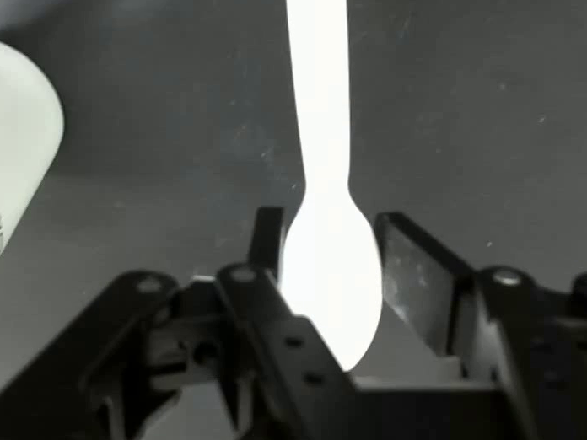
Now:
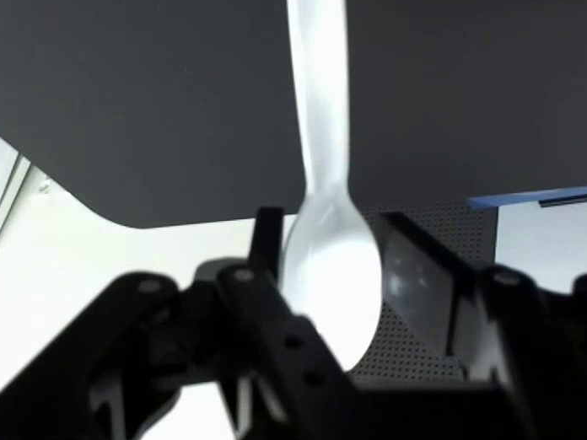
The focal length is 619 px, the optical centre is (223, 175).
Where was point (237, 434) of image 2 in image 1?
moved
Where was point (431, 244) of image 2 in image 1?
on the gripper
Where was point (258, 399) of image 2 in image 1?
on the gripper
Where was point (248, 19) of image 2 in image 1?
out of view
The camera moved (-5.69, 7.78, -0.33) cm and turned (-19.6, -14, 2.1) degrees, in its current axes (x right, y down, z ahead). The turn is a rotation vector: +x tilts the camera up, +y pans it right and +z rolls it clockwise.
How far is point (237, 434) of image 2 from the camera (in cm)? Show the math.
Same point in image 1: it moved, so can't triangulate
Depth by eye ~ 11.2 cm
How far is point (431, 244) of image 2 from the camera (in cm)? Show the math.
Same point in image 1: it moves with the camera, so can't triangulate
Depth by eye ~ 14.7 cm
